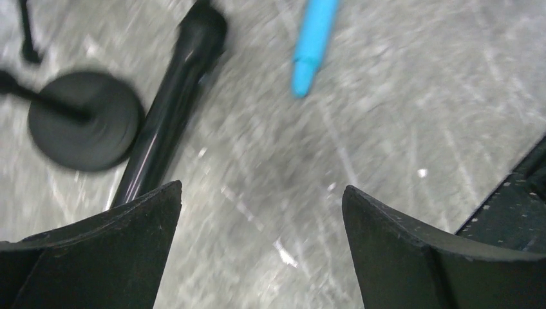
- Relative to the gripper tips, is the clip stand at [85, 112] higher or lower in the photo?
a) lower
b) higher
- b) higher
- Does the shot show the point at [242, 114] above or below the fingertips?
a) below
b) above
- b) above
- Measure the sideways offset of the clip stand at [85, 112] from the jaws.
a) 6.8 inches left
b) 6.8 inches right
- a) 6.8 inches left
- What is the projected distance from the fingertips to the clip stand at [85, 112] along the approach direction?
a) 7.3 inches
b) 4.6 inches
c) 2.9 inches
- b) 4.6 inches
